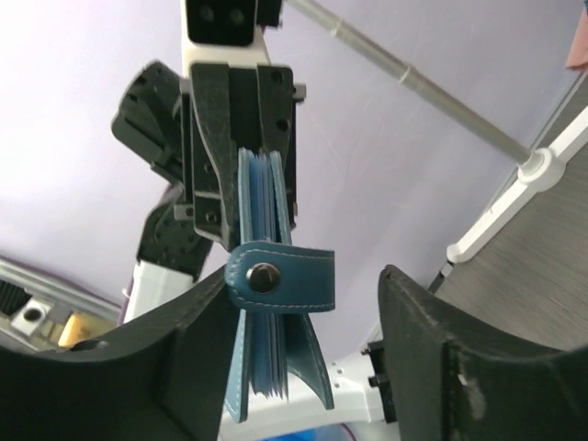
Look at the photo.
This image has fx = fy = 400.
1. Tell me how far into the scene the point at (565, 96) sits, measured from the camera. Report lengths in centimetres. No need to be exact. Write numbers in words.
Sixty-two centimetres.
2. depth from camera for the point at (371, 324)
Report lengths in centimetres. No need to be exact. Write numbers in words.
Seventy-eight centimetres.
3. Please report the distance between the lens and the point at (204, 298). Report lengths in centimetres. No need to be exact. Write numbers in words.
Eleven centimetres.
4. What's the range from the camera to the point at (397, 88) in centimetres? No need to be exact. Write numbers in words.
Sixty-four centimetres.
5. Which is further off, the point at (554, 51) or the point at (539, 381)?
The point at (554, 51).
